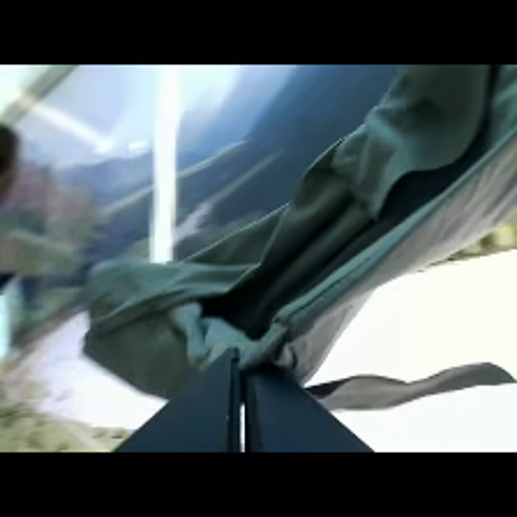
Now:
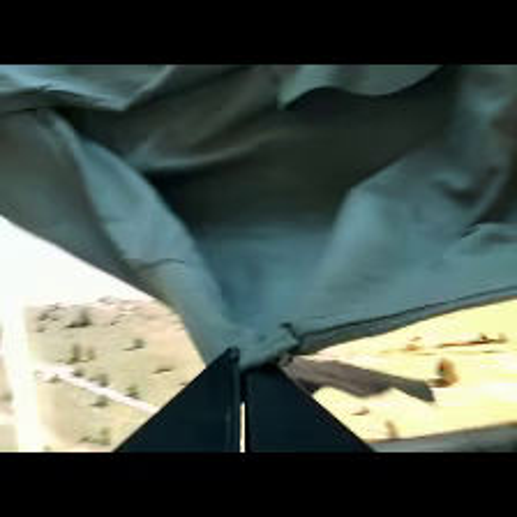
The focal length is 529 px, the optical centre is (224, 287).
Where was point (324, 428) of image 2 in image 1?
on the gripper
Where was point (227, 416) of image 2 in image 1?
on the gripper
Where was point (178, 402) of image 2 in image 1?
on the gripper
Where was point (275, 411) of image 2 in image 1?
on the gripper
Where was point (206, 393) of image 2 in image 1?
on the gripper
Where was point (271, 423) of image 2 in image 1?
on the gripper
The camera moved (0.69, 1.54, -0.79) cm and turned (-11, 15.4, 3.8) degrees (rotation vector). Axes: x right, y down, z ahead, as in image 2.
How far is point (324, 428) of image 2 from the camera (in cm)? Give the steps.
Match in image 1: it moves with the camera, so can't triangulate
Depth ≈ 11.1 cm
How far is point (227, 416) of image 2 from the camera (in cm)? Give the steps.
Match in image 1: it moves with the camera, so can't triangulate
Depth ≈ 11.8 cm
